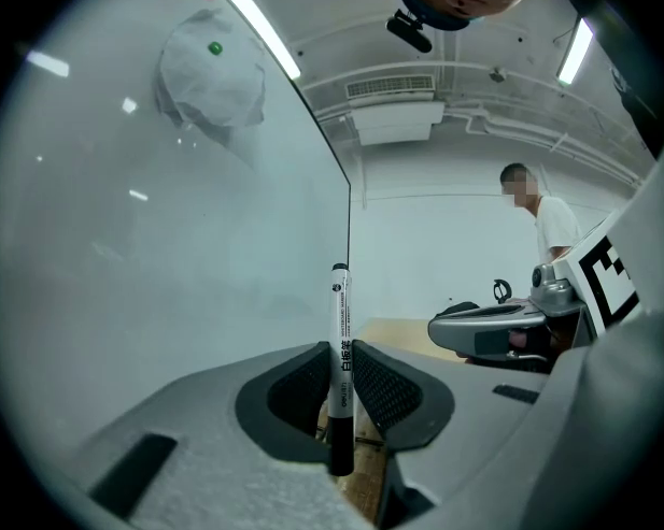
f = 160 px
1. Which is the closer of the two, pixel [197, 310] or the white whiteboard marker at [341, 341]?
white whiteboard marker at [341, 341]
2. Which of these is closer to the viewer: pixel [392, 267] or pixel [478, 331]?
pixel [478, 331]
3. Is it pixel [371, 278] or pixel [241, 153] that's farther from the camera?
pixel [371, 278]
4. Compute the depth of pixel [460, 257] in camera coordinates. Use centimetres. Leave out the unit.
147.1
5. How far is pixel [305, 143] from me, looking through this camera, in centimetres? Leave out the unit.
46.0
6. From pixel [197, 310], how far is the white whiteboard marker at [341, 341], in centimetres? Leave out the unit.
21.7
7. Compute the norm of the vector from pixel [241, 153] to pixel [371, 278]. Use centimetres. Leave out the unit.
168.7
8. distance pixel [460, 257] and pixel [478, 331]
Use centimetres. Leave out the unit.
185.8
